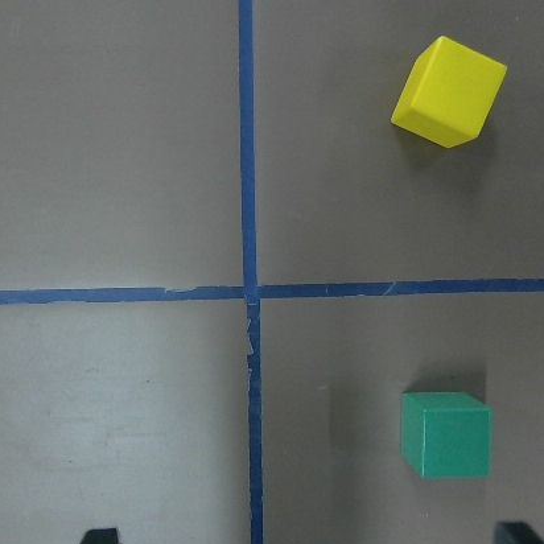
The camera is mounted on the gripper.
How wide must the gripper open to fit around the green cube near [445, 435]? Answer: I'd estimate 6.5cm.
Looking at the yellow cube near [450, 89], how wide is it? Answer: About 6.2cm, judging by the image.
